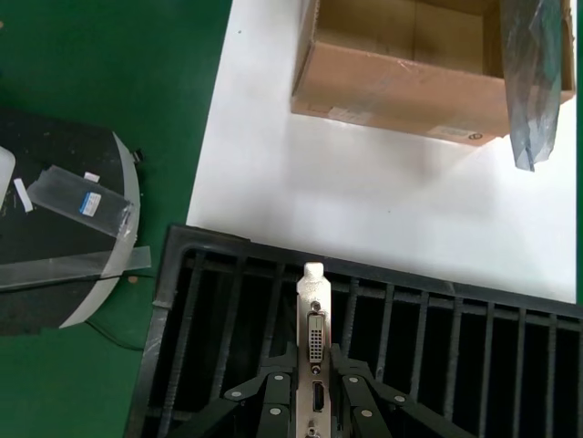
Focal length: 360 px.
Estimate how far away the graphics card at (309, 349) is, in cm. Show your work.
Real size ≈ 1.3 cm
Endpoints: (297, 349), (329, 350)
Size in pixels = √((329 − 297)² + (350 − 349)²) = 32 px
Distance = focal length × real size / size in pixels = 360 × 1.3 / 32 = 14.6 cm
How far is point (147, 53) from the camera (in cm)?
122.3
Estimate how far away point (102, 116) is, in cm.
116.3
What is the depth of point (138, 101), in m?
1.192
